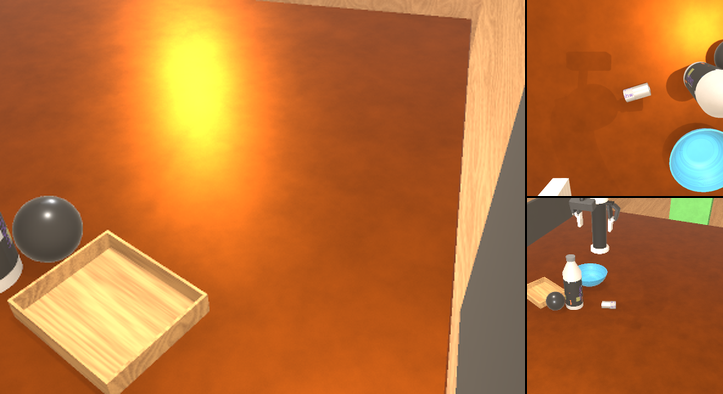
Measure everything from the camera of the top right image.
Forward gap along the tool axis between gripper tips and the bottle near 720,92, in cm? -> 14.0
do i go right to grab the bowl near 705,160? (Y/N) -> Y.
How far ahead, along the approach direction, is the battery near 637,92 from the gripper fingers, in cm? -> 28.1
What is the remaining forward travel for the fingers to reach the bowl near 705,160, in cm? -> 30.4
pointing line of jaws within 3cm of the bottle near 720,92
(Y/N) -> N.
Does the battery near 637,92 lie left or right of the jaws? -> left
